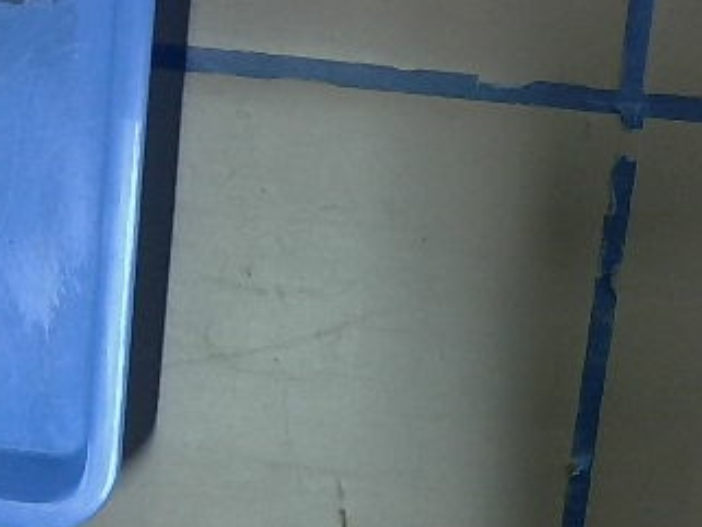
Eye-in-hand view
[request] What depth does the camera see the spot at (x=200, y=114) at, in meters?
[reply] Approx. 0.429 m
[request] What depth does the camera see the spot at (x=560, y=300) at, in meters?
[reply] Approx. 0.426 m
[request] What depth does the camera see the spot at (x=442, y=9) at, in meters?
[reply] Approx. 0.411 m
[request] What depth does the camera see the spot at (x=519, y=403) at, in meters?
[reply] Approx. 0.436 m
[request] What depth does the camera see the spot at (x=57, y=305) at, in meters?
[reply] Approx. 0.448 m
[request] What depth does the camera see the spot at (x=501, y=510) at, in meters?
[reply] Approx. 0.446 m
